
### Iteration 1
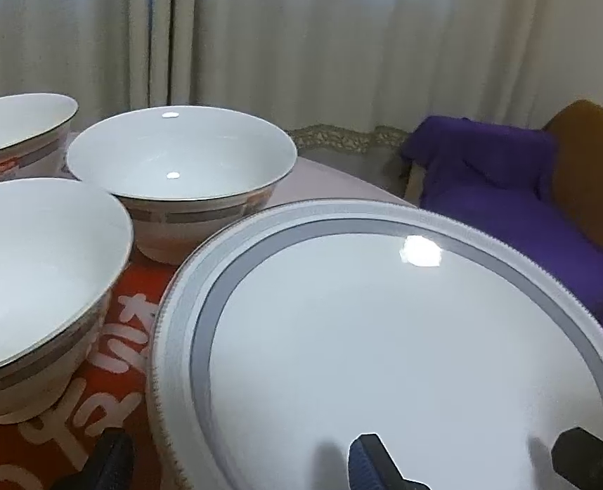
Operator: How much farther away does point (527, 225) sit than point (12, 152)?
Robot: Subtracting the depth of point (12, 152) from that of point (527, 225) gives 88.3 centimeters.
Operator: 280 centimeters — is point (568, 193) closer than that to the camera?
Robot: Yep.
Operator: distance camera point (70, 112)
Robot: The depth of point (70, 112) is 23.9 centimeters.

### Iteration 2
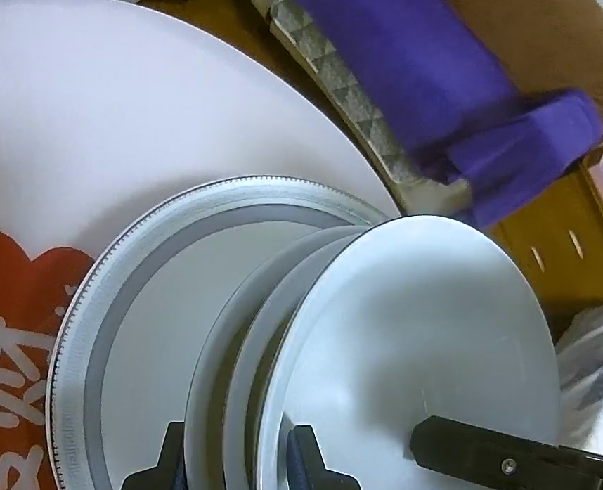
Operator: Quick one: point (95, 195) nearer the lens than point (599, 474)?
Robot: Nope.
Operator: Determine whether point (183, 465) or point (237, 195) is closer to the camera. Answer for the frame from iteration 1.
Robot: When point (183, 465) and point (237, 195) are compared by distance to the camera, the closer is point (183, 465).
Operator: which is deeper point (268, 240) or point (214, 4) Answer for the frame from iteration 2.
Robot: Of point (268, 240) and point (214, 4), the one sitting further away is point (214, 4).
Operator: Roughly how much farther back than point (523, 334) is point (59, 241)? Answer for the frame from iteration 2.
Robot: Compared with point (523, 334), point (59, 241) is farther from the lens by 2.2 centimeters.
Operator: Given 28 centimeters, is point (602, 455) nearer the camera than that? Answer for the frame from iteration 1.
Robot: Yep.
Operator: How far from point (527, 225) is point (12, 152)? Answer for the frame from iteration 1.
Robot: Point (12, 152) and point (527, 225) sit about 116.6 centimeters from each other.
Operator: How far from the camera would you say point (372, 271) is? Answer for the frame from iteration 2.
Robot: The estimated depth of point (372, 271) from the camera is 12.7 centimeters.
